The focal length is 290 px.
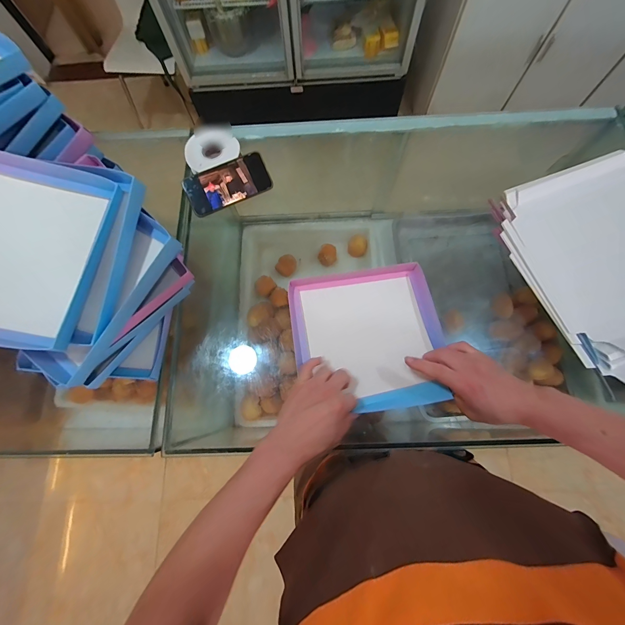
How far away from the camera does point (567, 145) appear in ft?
2.361

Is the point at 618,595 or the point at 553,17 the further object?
the point at 553,17

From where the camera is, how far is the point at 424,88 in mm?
1657

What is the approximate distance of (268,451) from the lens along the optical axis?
35.6 centimetres

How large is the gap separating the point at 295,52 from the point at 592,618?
1879 millimetres

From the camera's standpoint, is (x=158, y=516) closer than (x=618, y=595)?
No

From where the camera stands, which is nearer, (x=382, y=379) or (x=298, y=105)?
(x=382, y=379)

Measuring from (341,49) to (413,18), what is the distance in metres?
0.365

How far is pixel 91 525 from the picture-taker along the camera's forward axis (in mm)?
1333

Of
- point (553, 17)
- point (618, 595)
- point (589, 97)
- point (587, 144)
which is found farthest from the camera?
point (589, 97)

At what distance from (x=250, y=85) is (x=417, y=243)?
55.79 inches

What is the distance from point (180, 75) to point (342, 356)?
6.073 feet

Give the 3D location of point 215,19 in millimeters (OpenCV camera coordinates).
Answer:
(-452, -1373, 1373)

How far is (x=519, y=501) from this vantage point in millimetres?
278

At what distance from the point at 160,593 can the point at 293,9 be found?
5.967 ft

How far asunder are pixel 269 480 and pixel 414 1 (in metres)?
1.864

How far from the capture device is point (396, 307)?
0.509 metres

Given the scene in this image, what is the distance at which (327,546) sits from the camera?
28.6 cm

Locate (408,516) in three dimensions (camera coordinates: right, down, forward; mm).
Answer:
(93, 198, 284)

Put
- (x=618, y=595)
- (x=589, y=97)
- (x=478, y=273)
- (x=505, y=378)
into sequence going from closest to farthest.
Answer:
(x=618, y=595) < (x=505, y=378) < (x=478, y=273) < (x=589, y=97)

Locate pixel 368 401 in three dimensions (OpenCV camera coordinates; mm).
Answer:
(88, 140, 462)

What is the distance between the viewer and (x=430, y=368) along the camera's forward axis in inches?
16.10

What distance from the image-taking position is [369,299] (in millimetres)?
518
